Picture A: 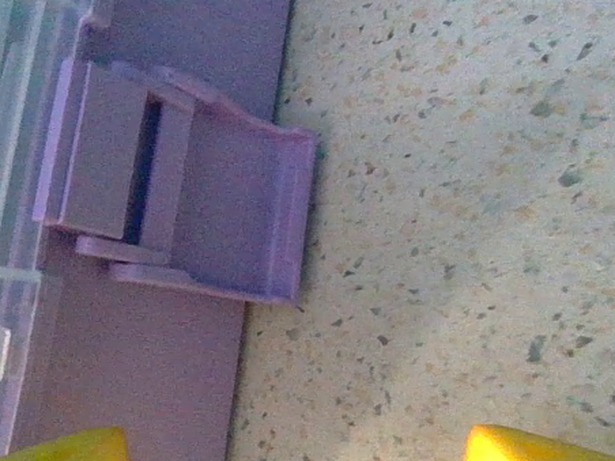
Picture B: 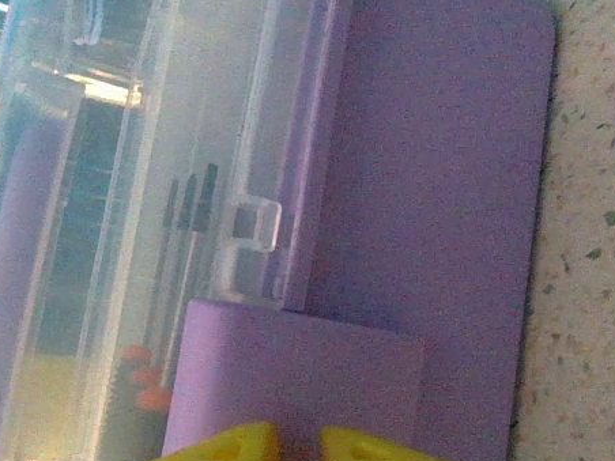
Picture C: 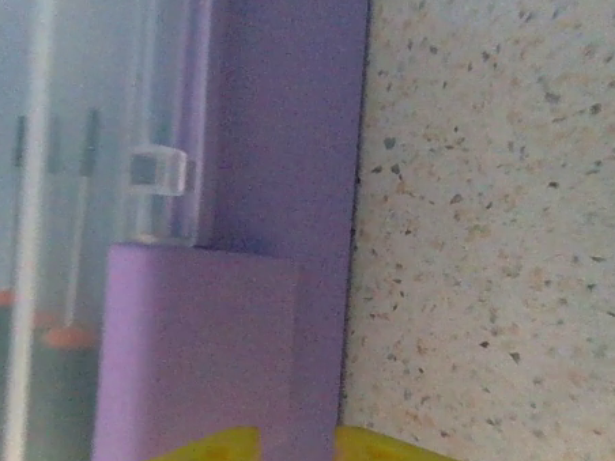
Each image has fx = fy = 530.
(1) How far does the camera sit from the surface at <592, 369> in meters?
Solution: 0.122 m
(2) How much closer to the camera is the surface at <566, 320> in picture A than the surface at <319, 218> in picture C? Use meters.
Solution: 0.047 m
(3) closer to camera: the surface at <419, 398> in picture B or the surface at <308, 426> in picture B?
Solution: the surface at <308, 426> in picture B
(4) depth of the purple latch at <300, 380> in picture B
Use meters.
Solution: 0.091 m
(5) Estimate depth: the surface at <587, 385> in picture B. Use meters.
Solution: 0.113 m
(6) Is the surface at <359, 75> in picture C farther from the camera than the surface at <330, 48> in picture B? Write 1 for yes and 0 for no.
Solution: 1
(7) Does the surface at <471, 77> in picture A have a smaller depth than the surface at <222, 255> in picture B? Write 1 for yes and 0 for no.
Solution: 0
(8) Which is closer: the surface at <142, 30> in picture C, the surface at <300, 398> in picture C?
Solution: the surface at <142, 30> in picture C
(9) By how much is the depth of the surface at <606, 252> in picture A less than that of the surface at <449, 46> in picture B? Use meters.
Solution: 0.020 m
